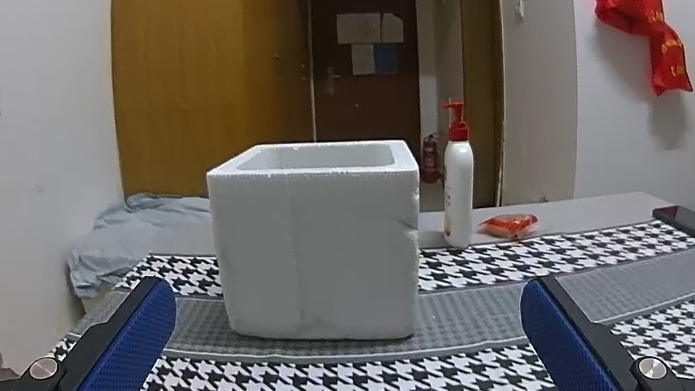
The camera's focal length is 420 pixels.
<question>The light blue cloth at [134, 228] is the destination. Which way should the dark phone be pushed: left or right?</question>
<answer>left</answer>
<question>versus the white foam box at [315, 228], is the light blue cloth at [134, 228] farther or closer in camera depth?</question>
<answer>farther</answer>
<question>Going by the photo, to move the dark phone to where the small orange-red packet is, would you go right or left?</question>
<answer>left</answer>
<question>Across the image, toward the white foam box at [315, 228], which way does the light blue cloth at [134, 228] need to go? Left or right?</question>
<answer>right</answer>
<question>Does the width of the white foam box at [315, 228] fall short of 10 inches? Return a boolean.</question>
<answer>True</answer>
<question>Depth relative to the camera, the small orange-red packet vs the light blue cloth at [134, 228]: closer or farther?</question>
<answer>closer</answer>
